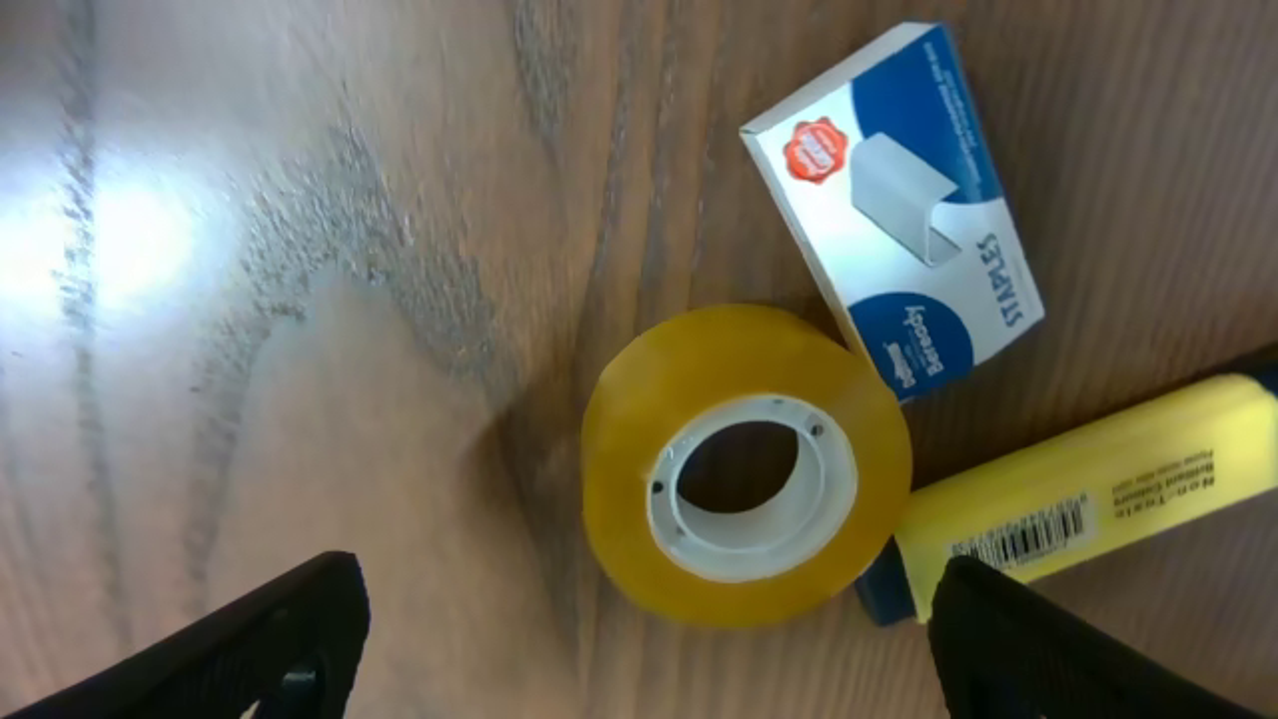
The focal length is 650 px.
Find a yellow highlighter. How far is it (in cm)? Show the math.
Location: (1095, 496)
Opposite edges: (1048, 440), (1093, 558)
Apparent size = sqrt((1093 - 1048)^2 + (558 - 440)^2) = 126 px
True size ≈ 2.5 cm
Distance = focal length * true size / apparent size = 650 * 2.5 / 126 = 12.9 cm
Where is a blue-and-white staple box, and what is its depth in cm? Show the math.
Location: (899, 202)
Opposite edges: (807, 263), (994, 168)
Apparent size = sqrt((994 - 807)^2 + (263 - 168)^2) = 210 px
True size ≈ 3.1 cm
Distance = focal length * true size / apparent size = 650 * 3.1 / 210 = 9.6 cm
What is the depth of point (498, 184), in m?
0.102
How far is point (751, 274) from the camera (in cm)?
11.2
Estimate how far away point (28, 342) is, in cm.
10.1
